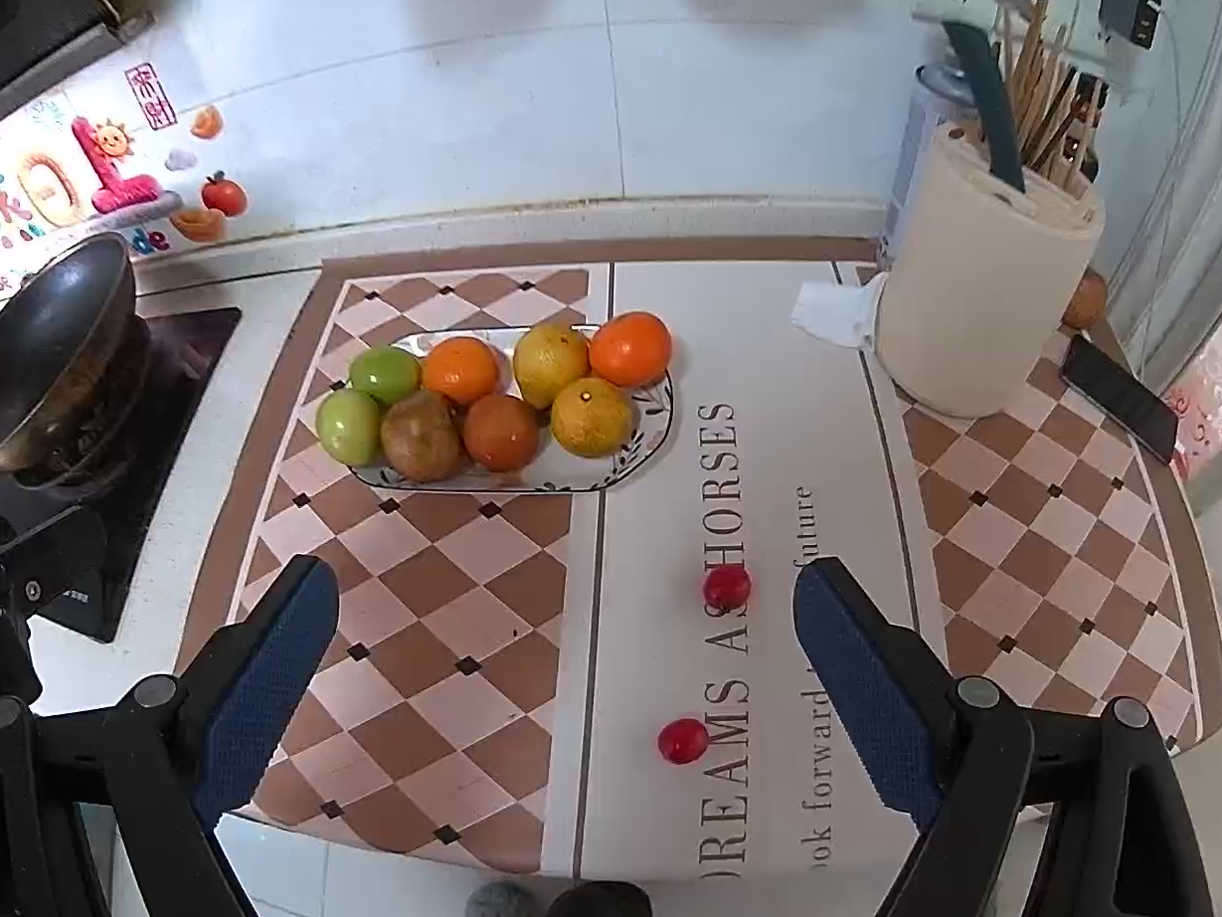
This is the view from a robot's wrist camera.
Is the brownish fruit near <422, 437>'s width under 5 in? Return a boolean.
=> true
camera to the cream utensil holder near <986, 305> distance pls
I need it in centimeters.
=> 35.7 cm
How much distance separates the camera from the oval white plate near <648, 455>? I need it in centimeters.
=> 43.2 cm
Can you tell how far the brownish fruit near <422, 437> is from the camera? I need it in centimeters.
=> 42.5 cm
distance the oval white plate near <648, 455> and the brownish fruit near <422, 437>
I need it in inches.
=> 6.3 in
